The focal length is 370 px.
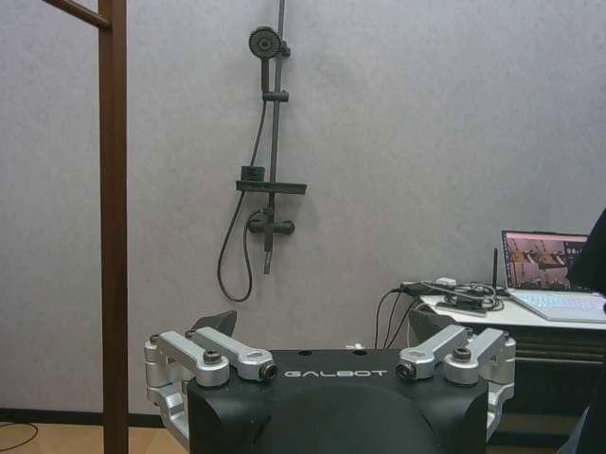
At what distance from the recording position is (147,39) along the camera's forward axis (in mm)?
1518

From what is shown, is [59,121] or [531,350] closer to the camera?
[531,350]

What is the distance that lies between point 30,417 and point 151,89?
60.85 inches

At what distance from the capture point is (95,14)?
69.5cm

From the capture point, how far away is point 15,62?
1.525 meters

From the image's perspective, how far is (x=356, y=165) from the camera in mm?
1570

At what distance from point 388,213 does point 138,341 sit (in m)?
1.217

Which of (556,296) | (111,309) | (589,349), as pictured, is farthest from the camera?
(556,296)

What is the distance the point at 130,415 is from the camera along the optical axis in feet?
5.470

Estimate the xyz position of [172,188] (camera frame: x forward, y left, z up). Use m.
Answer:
(1.575, 0.558, 0.183)

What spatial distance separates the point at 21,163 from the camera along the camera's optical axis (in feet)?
5.126

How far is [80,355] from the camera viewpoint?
1.640 meters

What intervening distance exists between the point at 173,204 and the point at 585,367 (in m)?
1.573

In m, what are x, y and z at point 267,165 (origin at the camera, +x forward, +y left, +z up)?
(1.568, 0.156, 0.281)

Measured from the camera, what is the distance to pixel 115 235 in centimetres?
77.4

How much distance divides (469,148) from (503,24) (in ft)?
1.699

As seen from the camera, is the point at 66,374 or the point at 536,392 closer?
the point at 536,392

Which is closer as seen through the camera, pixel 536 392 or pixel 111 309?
pixel 111 309

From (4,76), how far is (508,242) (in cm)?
214.2

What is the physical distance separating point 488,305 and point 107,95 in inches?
48.97

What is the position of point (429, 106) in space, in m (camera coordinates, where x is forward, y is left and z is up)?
(1.548, -0.520, 0.524)

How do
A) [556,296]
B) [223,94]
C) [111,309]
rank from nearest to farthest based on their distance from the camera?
[111,309] < [556,296] < [223,94]

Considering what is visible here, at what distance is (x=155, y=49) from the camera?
59.93 inches
